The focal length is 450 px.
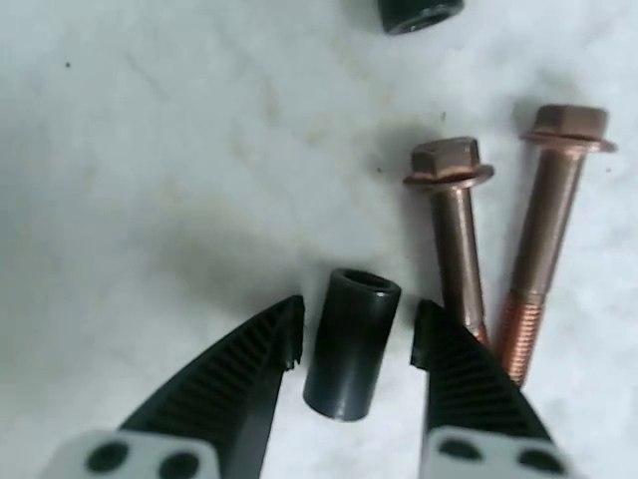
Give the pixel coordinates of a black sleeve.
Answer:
[351, 345]

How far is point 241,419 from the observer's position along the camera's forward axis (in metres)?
0.09

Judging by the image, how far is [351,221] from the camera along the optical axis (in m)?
0.14

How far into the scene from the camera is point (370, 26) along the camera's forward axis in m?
0.12

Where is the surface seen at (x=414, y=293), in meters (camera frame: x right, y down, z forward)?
(0.031, 0.019, 0.141)

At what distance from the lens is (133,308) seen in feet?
0.46

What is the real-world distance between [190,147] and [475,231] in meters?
0.08

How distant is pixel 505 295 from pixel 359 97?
0.07 metres

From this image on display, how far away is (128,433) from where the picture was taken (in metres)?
0.08

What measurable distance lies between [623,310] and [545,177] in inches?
2.11

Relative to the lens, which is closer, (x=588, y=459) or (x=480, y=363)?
(x=480, y=363)

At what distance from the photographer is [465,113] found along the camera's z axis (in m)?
0.13

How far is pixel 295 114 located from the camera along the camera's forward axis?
127 mm

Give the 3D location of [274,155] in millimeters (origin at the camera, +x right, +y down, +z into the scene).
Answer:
(-11, -22, 129)

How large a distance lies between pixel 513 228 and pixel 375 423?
0.08 metres

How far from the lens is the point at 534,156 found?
5.13 inches
